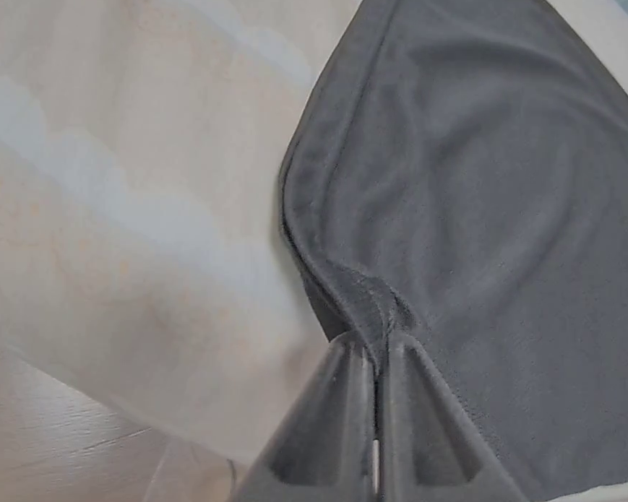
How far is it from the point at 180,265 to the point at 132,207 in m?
0.02

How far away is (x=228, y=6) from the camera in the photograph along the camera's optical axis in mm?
123

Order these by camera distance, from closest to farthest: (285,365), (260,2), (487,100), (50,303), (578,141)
1. (50,303)
2. (285,365)
3. (260,2)
4. (487,100)
5. (578,141)

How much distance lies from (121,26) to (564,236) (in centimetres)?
23.3

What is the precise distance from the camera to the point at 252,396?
0.351ft

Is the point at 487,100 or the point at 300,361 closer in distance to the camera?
the point at 300,361

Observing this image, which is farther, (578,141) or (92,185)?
(578,141)

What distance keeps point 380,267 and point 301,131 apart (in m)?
0.05

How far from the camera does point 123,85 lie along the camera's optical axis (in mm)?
99

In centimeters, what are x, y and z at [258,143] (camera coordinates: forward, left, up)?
(11.7, 1.8, 3.4)

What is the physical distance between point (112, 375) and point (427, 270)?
0.11 m

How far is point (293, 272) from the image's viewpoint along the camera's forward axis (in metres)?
0.11

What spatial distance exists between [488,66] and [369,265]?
6.20 inches

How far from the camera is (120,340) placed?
0.309 feet

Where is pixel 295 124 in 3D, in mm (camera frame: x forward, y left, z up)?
(126, 7, 43)

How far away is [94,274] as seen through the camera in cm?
9.1

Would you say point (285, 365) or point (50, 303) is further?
point (285, 365)

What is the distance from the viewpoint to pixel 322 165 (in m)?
0.12

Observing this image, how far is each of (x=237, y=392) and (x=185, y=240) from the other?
44mm

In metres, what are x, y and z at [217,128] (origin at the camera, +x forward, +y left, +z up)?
(0.112, 0.031, 0.037)

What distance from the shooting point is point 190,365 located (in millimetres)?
100

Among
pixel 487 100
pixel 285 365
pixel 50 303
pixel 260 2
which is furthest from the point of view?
pixel 487 100

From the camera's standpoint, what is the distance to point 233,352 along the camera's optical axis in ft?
0.34
